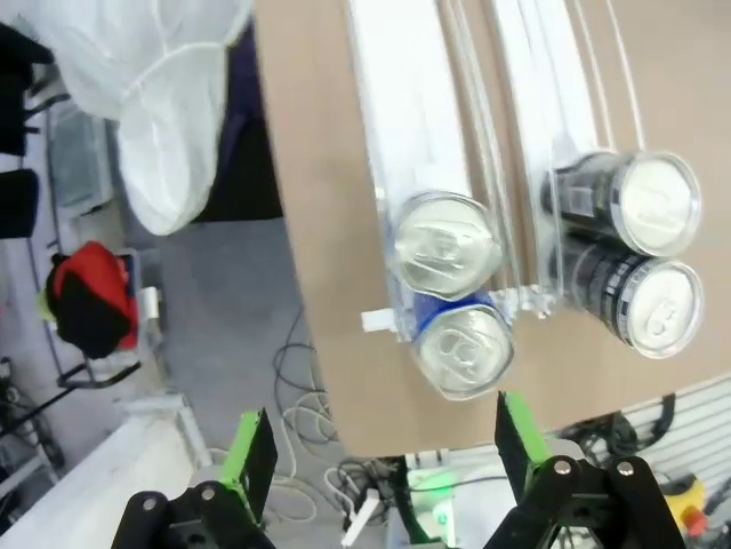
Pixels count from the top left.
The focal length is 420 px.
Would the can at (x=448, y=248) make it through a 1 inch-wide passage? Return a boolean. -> False
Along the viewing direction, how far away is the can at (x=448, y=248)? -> 7.5 inches.
